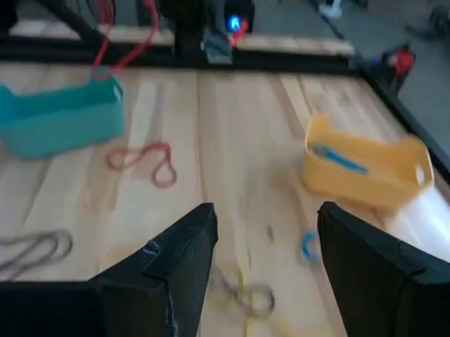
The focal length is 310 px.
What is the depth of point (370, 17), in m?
3.89
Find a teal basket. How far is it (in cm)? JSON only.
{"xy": [45, 123], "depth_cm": 34.9}
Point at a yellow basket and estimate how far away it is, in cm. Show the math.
Location: (331, 178)
Endpoints: (305, 151), (433, 180)
Size in pixels = sqrt((433 - 305)^2 + (180 - 151)^2) = 131 px
Real size: about 15.3 cm
Distance from the camera = focal length * real size / size in pixels = 310 * 15.3 / 131 = 36.2 cm
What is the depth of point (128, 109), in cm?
47.6
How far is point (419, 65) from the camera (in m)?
3.00
